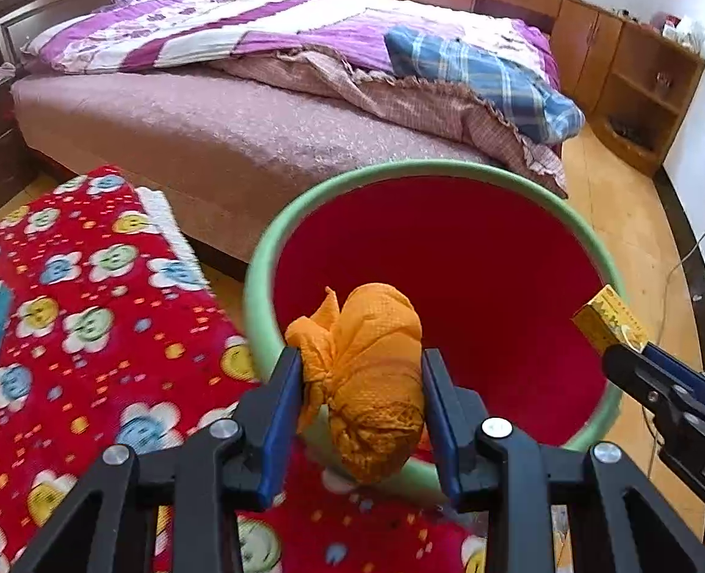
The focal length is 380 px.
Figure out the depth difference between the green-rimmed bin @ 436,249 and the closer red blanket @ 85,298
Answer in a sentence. I'd say 11.7 cm.
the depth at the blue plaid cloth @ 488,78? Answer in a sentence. Its depth is about 48.7 cm.
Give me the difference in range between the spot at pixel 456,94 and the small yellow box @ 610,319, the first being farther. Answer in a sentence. My estimate is 33.9 cm.
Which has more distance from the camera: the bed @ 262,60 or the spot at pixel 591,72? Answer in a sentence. That's the spot at pixel 591,72.
